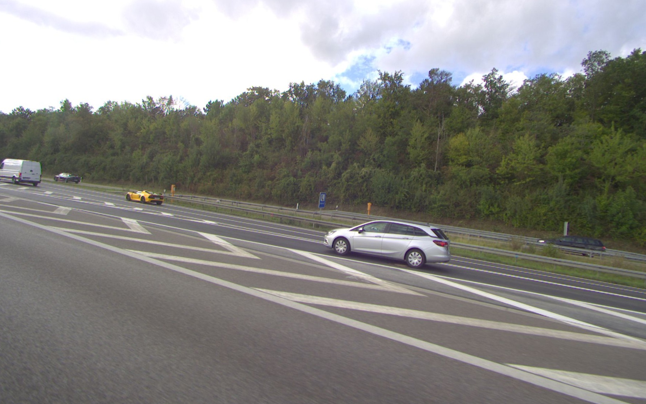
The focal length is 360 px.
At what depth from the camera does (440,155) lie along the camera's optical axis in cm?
4798

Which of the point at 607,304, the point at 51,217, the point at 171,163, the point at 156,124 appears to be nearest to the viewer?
the point at 607,304

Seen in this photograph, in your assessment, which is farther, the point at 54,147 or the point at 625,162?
the point at 54,147

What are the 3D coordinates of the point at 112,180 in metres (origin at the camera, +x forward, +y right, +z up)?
(65.31, -38.59, 3.69)

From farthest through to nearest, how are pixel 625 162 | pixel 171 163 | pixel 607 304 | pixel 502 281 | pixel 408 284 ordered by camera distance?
pixel 171 163, pixel 625 162, pixel 502 281, pixel 607 304, pixel 408 284

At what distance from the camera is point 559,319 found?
7.22 m

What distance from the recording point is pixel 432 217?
137 feet

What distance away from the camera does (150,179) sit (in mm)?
63208

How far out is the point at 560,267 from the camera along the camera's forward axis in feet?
73.5

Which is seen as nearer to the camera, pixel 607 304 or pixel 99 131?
pixel 607 304

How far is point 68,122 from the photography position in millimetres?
76705

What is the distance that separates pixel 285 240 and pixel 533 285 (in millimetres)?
9493

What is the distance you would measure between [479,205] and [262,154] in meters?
34.6

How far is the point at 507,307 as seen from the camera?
25.2 ft

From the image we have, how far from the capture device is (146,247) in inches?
357

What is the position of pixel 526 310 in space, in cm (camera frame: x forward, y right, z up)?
(762, 437, -224)

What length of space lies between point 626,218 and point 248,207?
3757cm

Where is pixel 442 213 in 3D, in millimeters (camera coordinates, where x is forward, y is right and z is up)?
(41601, 13978, -1348)

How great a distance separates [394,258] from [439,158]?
127ft

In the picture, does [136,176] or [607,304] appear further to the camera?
[136,176]

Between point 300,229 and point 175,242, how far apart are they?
14.6 metres

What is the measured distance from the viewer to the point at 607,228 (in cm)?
3543

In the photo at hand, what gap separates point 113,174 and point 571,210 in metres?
71.4
